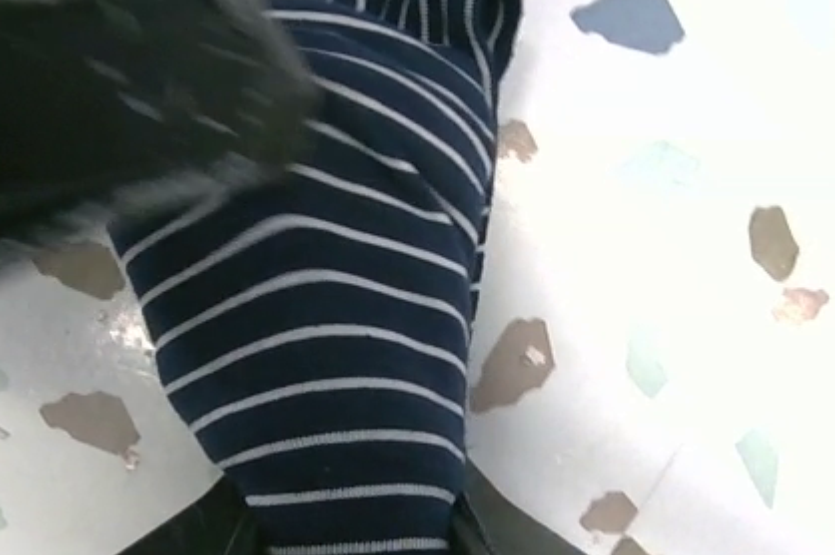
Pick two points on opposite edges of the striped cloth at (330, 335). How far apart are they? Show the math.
Physical size ≈ 4.5 cm
Edges: (146, 319), (466, 348)
Apparent size = √((466 − 146)² + (348 − 319)²) = 321 px
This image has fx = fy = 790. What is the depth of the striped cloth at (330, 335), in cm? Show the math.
Distance = focal length × physical size / apparent size = 790 × 4.5 / 321 = 11.1 cm
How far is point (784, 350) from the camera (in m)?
0.144
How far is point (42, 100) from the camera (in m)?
0.069
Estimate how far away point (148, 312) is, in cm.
11.0
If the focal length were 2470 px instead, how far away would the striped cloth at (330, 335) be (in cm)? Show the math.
Distance = focal length × physical size / apparent size = 2470 × 4.5 / 321 = 34.6 cm
